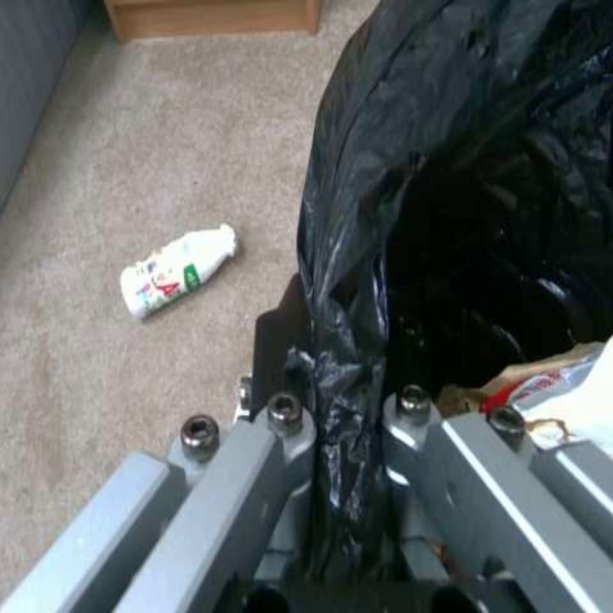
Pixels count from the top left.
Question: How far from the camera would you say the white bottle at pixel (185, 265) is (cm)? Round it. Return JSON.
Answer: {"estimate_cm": 50}

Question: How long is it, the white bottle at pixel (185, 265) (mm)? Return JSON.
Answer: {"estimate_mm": 144}

